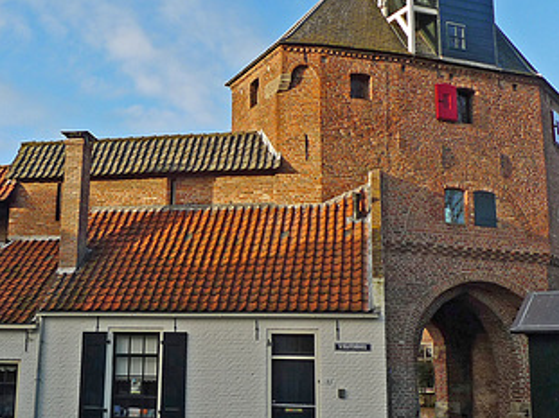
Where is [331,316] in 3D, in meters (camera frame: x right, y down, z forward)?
(1.06, 2.24, 16.14)

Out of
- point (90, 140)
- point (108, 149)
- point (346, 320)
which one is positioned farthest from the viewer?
point (108, 149)

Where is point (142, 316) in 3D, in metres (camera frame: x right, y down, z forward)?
(-3.03, 2.39, 16.85)

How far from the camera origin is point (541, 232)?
2403 centimetres

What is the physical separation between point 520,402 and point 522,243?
4.72 metres

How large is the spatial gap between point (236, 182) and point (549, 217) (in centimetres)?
970

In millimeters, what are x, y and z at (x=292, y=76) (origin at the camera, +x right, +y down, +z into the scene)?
(358, -4006, 23163)

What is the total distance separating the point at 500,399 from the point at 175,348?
479 inches

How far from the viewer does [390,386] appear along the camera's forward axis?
2048cm

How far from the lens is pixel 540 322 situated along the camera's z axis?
29.9 ft

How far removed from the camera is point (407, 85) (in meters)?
23.6

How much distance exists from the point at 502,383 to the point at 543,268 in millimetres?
3755

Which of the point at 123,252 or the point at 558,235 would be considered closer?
the point at 123,252

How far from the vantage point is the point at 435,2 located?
25.1 meters

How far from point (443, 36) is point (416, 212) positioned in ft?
20.2

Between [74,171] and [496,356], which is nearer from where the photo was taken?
[74,171]

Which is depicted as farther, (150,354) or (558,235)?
(558,235)

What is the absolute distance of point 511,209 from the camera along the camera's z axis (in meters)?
23.8

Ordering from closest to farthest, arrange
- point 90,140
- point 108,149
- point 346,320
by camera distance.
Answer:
point 346,320, point 90,140, point 108,149

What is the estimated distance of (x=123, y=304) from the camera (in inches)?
669

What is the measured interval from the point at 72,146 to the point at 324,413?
9.01m

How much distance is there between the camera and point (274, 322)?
53.9 feet

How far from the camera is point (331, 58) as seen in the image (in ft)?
76.2
